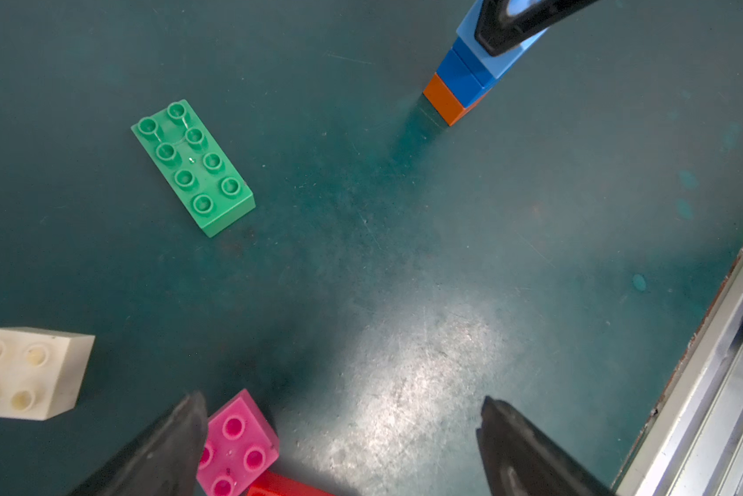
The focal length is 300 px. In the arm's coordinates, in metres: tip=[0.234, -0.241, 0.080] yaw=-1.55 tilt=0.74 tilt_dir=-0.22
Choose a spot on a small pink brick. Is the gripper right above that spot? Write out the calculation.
Small pink brick: at (243, 444)
Spot straight below the gripper: (319, 383)
Offset right in the image ≈ -0.036 m
Offset up in the image ≈ -0.021 m
Image right, in the arm's axes = (cos(yaw), sin(yaw)) = (cos(-1.55), sin(-1.55)) = (0.021, -1.000)
Image up, in the arm's axes = (-sin(yaw), cos(yaw)) = (1.000, 0.021)
Move = offset right · image right + offset up · image up = -0.036 · (0.021, -1.000) + (-0.021) · (1.000, 0.021) = (-0.022, 0.036) m
Goal = tip + move = (0.234, -0.241) + (-0.022, 0.036) = (0.212, -0.205) m
Length of the move = √((-0.022)² + 0.036²) = 0.042 m
Lined up (within 0.02 m)? 0.042 ≥ 0.02, so no
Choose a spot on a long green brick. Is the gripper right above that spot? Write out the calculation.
Long green brick: at (214, 193)
Spot straight below the gripper: (319, 383)
Offset right in the image ≈ -0.059 m
Offset up in the image ≈ 0.090 m
Image right, in the arm's axes = (cos(yaw), sin(yaw)) = (cos(-1.55), sin(-1.55)) = (0.021, -1.000)
Image up, in the arm's axes = (-sin(yaw), cos(yaw)) = (1.000, 0.021)
Move = offset right · image right + offset up · image up = -0.059 · (0.021, -1.000) + 0.090 · (1.000, 0.021) = (0.089, 0.061) m
Goal = tip + move = (0.234, -0.241) + (0.089, 0.061) = (0.323, -0.180) m
Length of the move = √(0.089² + 0.061²) = 0.108 m
Lined up (within 0.02 m)? 0.108 ≥ 0.02, so no
